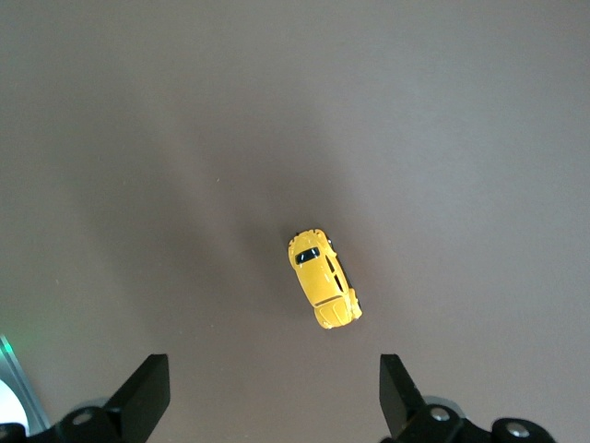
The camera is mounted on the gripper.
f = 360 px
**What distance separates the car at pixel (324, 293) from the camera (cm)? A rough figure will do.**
Roughly 35 cm.

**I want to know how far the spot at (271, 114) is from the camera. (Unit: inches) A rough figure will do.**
It's about 15 in away.

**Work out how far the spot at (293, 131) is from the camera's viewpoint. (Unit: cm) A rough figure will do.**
That's 37 cm.

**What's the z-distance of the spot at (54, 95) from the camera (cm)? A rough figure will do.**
Somewhere near 41 cm.

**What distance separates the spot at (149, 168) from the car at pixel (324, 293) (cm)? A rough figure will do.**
Roughly 24 cm.

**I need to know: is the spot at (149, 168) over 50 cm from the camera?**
nope

